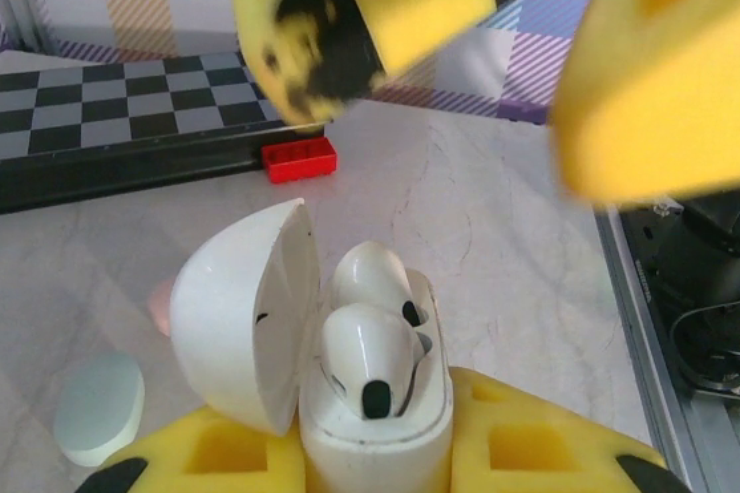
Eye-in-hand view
Edge to edge, how wide is the white seated earbud at column 372, row 350 in centimetres?

I'd estimate 1.3 cm.

distance camera the white charging case
Give it in centimetres.

That's 5.9 cm.

